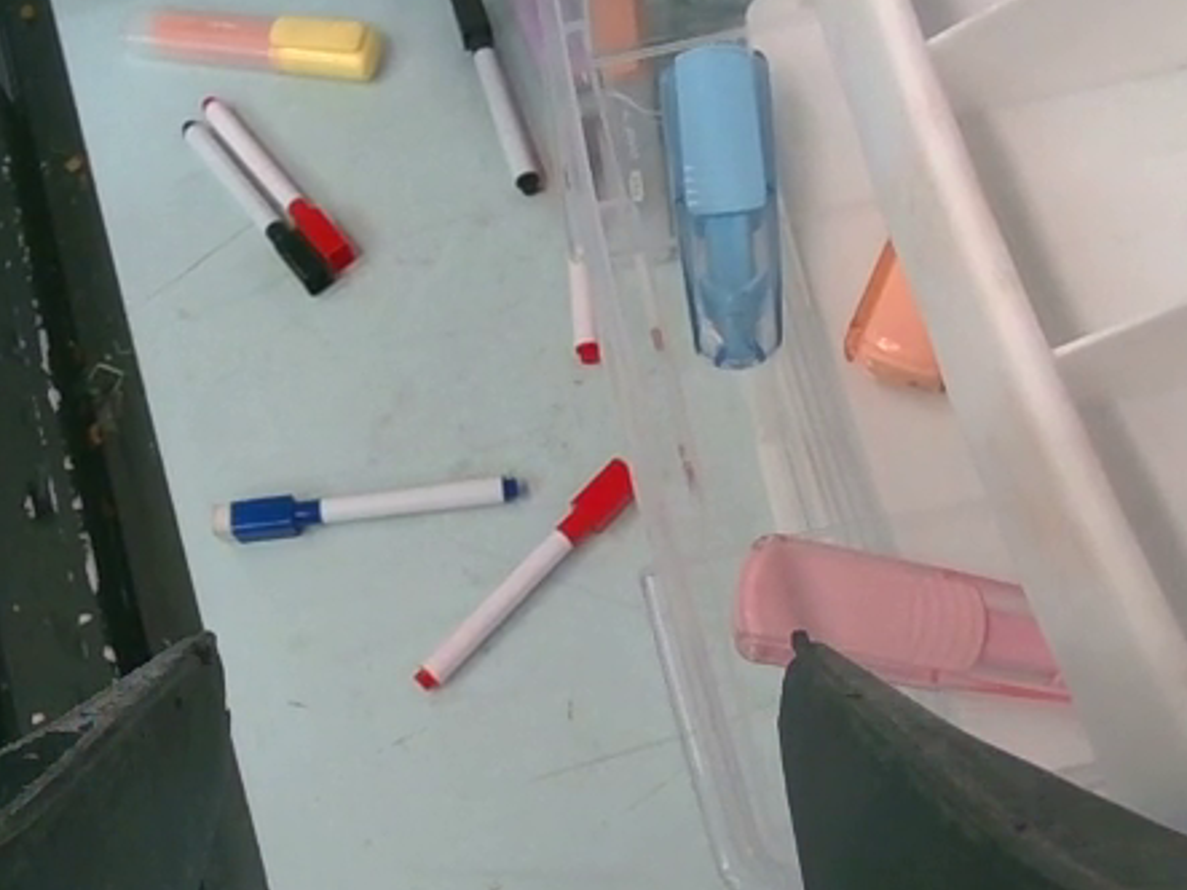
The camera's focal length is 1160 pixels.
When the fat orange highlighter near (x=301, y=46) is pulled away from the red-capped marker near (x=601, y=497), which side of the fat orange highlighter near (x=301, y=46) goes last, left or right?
right
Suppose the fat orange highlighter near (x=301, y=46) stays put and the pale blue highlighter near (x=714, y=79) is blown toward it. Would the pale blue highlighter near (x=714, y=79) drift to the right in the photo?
no
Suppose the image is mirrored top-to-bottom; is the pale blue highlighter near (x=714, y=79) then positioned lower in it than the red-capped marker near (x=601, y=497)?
yes
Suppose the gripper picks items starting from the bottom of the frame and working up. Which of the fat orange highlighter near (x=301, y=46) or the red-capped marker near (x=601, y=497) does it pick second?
the fat orange highlighter
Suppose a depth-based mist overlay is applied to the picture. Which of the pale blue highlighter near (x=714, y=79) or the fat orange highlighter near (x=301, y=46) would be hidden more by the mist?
the fat orange highlighter
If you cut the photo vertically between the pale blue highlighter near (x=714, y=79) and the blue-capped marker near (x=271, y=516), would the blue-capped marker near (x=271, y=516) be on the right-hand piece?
no
